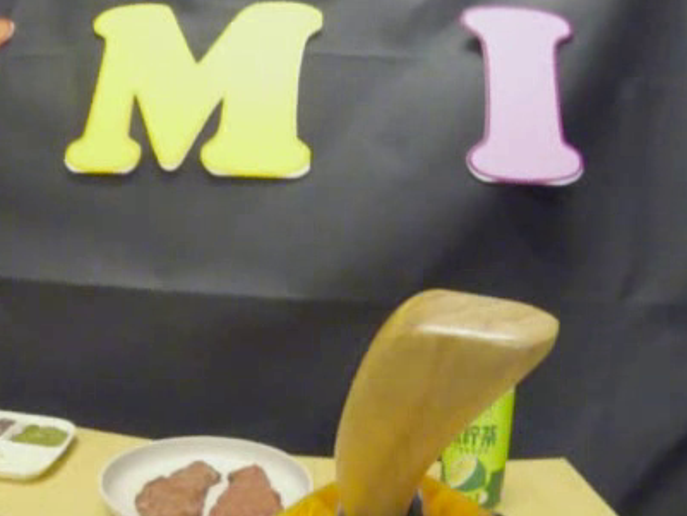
**Question:** what depth is the upright wooden spoon at [430, 391] at
**Answer:** 9.8 cm

**Question:** depth from camera for point [155, 55]
**Answer:** 71.1 cm

**Question:** Find the distance between the plate at [206, 489] and the camera.
**Answer:** 46.6 cm

**Question:** From where this photo was taken, how far away is point [451, 378]?
**Answer:** 9.6 cm

**Question:** Depth to point [602, 376], please.
**Answer:** 70.5 cm

**Question:** What's the distance to point [567, 175] from the camera position?
**Answer:** 68.5 cm

**Question:** How far off is point [211, 189] from whoever took this picture?
**Answer:** 70.8 cm

**Question:** what is distance of point [555, 388] to the camera
**Answer:** 70.7 cm

